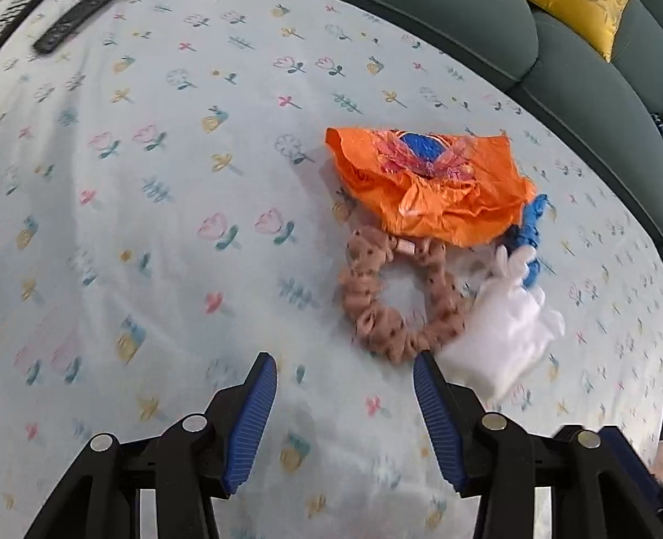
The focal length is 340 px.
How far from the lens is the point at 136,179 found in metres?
0.161

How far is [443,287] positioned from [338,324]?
0.063 meters

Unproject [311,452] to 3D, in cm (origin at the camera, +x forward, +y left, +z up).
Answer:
(15.0, 1.1, -9.1)

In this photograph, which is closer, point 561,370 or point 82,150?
point 82,150

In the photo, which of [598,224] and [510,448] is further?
[598,224]

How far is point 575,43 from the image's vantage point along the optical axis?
541mm

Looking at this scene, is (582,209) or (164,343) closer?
(164,343)

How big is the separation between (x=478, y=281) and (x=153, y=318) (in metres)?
0.193

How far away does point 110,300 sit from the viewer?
142mm

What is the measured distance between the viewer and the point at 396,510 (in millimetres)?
150

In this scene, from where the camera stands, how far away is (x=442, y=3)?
46.4cm

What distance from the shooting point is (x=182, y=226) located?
162 millimetres

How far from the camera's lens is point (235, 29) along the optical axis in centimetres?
20.7

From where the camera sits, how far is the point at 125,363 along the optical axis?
137mm

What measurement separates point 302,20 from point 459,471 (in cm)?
30.9

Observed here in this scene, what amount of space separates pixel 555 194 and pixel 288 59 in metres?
0.258

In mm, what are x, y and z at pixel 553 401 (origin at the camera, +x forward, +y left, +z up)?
(198, -166, -100)

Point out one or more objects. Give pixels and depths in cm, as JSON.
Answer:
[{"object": "flower-print tablecloth", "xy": [124, 244], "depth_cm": 15.1}, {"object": "white glove", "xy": [500, 336], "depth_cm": 15.8}, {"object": "brown dotted scrunchie", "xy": [397, 299], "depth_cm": 18.4}, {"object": "crumpled orange plastic wrapper", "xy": [422, 183], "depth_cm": 16.7}]
